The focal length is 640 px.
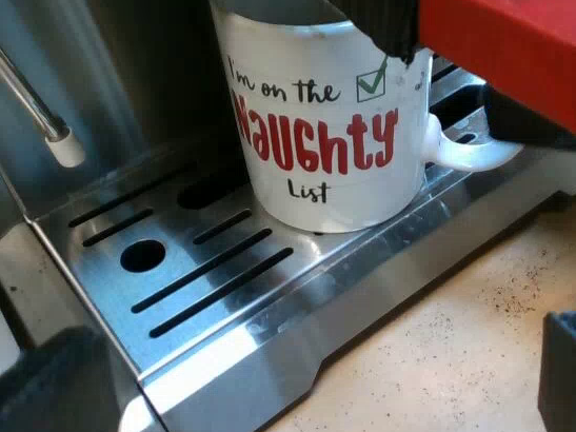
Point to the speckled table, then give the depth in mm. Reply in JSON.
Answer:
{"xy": [439, 378], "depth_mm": 274}

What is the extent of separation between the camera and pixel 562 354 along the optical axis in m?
0.106

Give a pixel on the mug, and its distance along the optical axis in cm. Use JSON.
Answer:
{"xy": [323, 158], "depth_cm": 24.1}

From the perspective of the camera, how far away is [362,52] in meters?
0.210

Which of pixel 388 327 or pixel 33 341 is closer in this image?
pixel 33 341

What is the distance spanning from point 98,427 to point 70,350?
0.70 inches

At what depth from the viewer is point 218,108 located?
327 mm

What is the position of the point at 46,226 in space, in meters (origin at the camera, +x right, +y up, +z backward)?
(-0.108, -0.005, -0.294)

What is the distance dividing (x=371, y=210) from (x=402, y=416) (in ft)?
0.286

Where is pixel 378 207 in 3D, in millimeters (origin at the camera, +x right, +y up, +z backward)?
(38, 4, -264)

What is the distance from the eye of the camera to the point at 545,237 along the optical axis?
32.5 centimetres

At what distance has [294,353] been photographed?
25.2cm

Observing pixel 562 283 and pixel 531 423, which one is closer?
pixel 531 423

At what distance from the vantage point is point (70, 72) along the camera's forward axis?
0.901 ft

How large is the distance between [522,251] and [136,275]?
189mm

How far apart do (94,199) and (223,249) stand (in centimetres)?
7.4

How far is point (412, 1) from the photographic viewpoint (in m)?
0.127

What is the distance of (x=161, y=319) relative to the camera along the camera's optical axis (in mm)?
247

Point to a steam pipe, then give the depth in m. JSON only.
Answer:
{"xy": [28, 94], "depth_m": 0.264}
